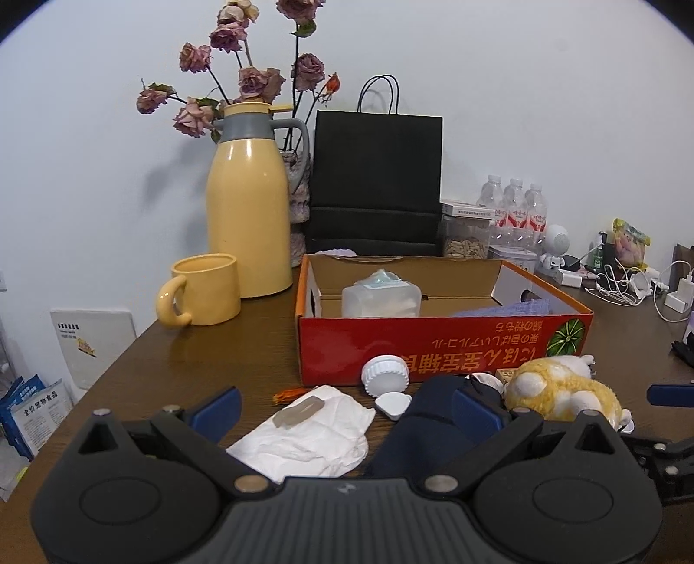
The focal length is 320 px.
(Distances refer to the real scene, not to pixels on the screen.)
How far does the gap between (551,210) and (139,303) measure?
1172 millimetres

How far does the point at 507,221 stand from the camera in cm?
67.2

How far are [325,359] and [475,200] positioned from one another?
24.53 inches

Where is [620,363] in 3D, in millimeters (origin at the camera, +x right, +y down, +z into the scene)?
(376, 69, 320)

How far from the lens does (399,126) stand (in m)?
0.54

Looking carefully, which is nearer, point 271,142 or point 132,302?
point 271,142

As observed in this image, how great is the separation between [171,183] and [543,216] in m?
0.92

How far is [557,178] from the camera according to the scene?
2.194ft

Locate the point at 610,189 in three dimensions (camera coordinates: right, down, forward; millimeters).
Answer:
(784, -368, 667)

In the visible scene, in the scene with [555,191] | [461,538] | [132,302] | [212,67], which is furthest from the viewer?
[132,302]

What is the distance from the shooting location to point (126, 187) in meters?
0.66

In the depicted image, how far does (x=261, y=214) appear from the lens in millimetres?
455

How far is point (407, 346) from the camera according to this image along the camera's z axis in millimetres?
278

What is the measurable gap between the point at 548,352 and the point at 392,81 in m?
0.65

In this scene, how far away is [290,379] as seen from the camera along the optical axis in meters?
0.30

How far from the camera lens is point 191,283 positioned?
0.37 meters

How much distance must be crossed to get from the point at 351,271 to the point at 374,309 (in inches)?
5.91

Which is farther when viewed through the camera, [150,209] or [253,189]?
[150,209]

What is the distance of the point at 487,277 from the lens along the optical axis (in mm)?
501

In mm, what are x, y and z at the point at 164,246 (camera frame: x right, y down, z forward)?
(-474, -174, 728)

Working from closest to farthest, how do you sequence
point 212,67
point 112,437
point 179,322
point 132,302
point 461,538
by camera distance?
point 461,538 → point 112,437 → point 179,322 → point 212,67 → point 132,302

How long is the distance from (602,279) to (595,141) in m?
0.41

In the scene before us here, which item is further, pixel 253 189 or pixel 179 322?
pixel 253 189
